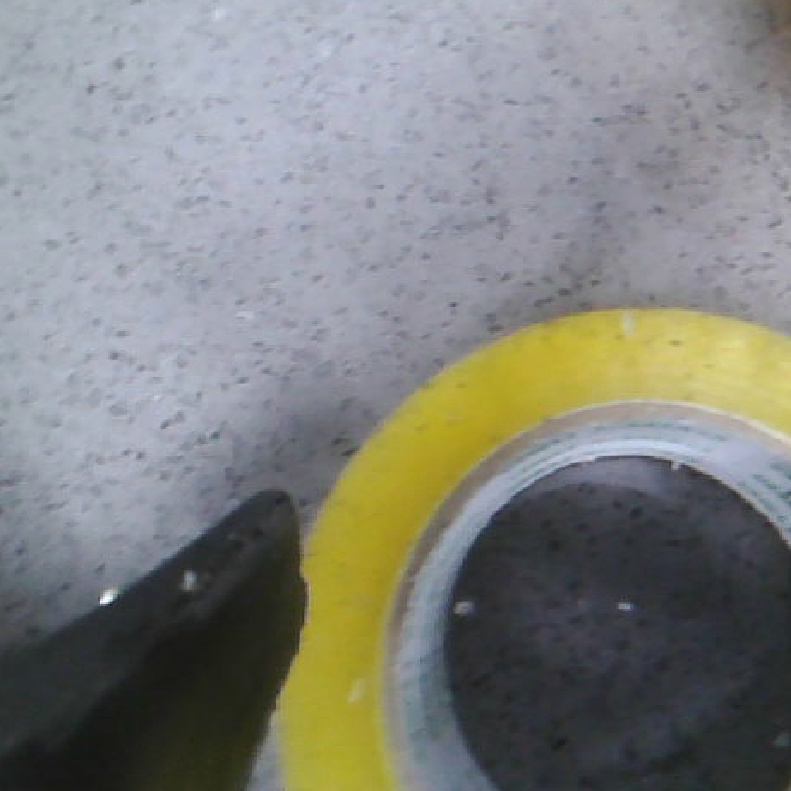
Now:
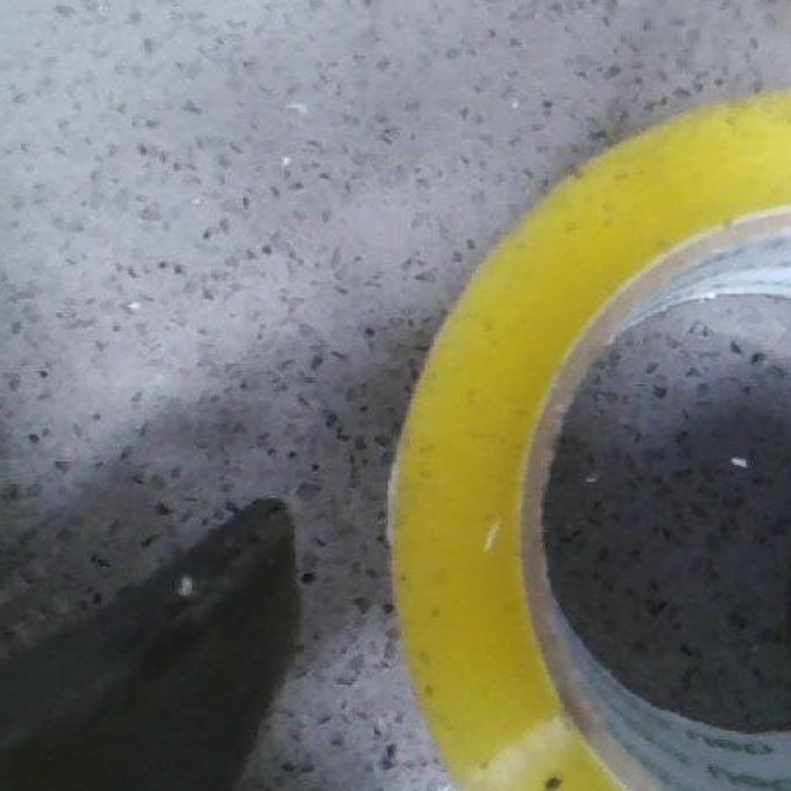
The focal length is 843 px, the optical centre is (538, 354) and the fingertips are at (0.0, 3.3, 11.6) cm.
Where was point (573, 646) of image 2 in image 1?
[470, 782]
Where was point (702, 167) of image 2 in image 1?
[525, 375]
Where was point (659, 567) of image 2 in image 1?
[557, 706]
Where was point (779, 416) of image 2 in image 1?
[657, 564]
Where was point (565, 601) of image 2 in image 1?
[475, 740]
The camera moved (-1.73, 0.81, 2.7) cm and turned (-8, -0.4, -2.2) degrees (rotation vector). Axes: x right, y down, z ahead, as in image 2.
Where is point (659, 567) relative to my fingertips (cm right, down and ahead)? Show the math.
Same point in image 1: (557, 706)
Lens distortion: small
With the camera's turn undone = (557, 706) rotated by (8, 0.4, 2.2) degrees = (551, 575)
Disparity in x = 551 − 659 = -108 px
Pixels from centre = 551 − 538 = 13 px
Depth = (focal length × move right − pixels from centre × move ahead) / disparity = (843 × (-1.73) − 13 × 2.7) / (-108) = (-1458.39 − 35.1) / (-108) = -1493.49 / (-108) = 13.8 cm
Right of the camera = (x − centre x) × depth / focal length = (659 − 538) × 13.8 / 843 = 2.0 cm
Down from the camera = (y − centre y) × depth / focal length = (567 − 354) × 13.8 / 843 = 3.5 cm
Offset = (right, down, depth) − fingertips = (2.0, 3.5, 13.8) − (0.0, 3.3, 11.6) = (2.0, 0.2, 2.2) cm
Between the fingers? no
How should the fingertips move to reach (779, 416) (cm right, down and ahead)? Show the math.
Same point in image 1: (657, 564)
Lens distortion: small
With the camera's turn undone = (657, 564) rotated by (8, 0.4, 2.2) degrees = (654, 447)
Disparity in x = 654 − 779 = -125 px
Pixels from centre = 654 − 538 = 116 px
Depth = (focal length × move right − pixels from centre × move ahead) / disparity = (843 × (-1.73) − 116 × 2.7) / (-125) = (-1458.39 − 313.2) / (-125) = -1771.59 / (-125) = 14.2 cm
Right of the camera = (x − centre x) × depth / focal length = (779 − 538) × 14.2 / 843 = 4.1 cm
Down from the camera = (y − centre y) × depth / focal length = (416 − 354) × 14.2 / 843 = 1.0 cm
Offset = (right, down, depth) − fingertips = (4.1, 1.0, 14.2) − (0.0, 3.3, 11.6) = (4.1, -2.3, 2.6) cm
Between the fingers? no
